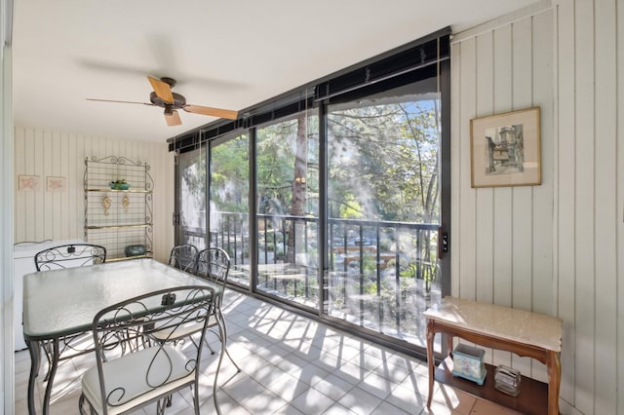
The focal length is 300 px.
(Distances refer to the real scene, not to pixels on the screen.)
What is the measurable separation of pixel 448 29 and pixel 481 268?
1.69 meters

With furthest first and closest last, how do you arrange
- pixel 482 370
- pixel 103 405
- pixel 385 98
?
pixel 385 98 > pixel 482 370 > pixel 103 405

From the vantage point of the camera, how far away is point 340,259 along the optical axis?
3.05 m

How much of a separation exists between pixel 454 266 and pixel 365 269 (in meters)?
0.92

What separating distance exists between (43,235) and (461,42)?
6.11 metres

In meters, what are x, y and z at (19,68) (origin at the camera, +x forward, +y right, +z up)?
(2.60, -2.57, 1.22)

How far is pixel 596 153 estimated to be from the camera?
1577 mm

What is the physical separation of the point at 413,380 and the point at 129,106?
13.7ft

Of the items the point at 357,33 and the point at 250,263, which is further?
the point at 250,263

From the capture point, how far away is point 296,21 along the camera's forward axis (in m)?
2.00

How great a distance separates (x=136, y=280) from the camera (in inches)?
86.5

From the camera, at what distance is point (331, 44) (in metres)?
2.29

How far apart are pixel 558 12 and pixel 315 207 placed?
92.4 inches

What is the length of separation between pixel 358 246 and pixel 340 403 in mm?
1374

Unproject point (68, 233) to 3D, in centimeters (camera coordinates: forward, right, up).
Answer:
(488, -402, -43)

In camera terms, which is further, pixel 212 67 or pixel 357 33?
pixel 212 67

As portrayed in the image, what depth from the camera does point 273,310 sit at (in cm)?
348

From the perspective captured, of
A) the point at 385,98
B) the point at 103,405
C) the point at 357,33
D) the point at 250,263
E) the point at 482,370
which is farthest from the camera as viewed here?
the point at 250,263

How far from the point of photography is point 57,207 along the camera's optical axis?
15.6ft

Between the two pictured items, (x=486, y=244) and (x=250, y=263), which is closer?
(x=486, y=244)

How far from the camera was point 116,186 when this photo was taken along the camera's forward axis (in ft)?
16.8

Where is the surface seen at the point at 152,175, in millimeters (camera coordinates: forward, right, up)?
(5793, -3127, 622)

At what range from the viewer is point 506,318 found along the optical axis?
172 cm
